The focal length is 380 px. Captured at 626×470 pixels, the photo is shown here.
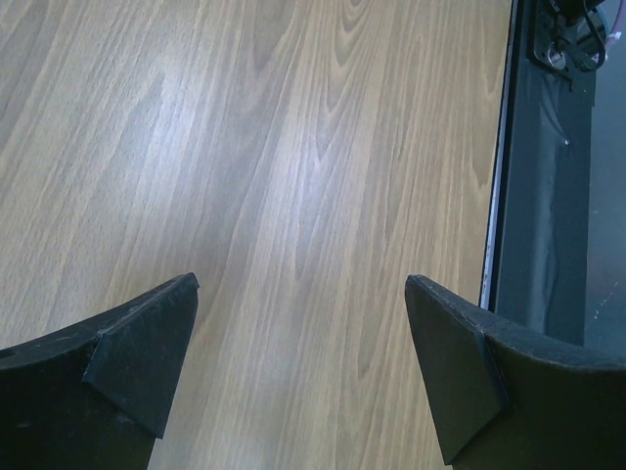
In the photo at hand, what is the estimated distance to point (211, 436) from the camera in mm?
249

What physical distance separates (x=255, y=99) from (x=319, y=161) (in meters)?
0.068

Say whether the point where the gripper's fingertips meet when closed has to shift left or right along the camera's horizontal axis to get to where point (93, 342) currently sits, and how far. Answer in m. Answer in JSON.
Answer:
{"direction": "left", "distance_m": 0.043}

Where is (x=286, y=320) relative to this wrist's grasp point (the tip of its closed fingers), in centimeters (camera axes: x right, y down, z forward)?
(-1.6, 4.2, 13.0)

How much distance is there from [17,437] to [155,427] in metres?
0.054

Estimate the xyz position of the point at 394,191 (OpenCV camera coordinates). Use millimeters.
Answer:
(69, -43, 335)

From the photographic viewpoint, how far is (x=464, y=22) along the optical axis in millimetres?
401

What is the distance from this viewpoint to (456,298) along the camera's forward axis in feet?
0.377

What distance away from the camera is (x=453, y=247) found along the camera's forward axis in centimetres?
35.3

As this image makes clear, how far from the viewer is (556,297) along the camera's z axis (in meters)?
0.395

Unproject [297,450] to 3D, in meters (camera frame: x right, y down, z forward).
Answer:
(-0.013, 0.149, 0.270)

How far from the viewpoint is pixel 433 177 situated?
1.164ft

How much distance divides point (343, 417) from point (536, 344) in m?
0.236

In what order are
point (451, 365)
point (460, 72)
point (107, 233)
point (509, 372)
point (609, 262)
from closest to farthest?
point (509, 372) → point (451, 365) → point (107, 233) → point (460, 72) → point (609, 262)

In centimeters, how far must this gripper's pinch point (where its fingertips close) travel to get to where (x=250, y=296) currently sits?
13.2

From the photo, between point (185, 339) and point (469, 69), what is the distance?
39.3 centimetres

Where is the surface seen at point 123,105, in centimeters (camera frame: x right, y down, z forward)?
(-13.0, -9.1, 25.7)

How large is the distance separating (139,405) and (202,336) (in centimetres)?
15.7

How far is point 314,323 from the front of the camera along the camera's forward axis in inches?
11.35

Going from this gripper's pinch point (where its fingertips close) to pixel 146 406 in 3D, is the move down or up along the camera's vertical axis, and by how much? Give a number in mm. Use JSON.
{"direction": "down", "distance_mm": 31}

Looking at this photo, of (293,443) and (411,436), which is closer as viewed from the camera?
(293,443)

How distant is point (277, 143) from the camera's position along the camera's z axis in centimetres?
29.8

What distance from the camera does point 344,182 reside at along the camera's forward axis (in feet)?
1.039

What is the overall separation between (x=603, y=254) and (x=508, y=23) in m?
0.285

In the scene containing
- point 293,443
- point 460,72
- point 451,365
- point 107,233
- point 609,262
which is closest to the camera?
point 451,365

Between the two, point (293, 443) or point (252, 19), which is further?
point (252, 19)

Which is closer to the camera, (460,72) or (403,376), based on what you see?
(403,376)
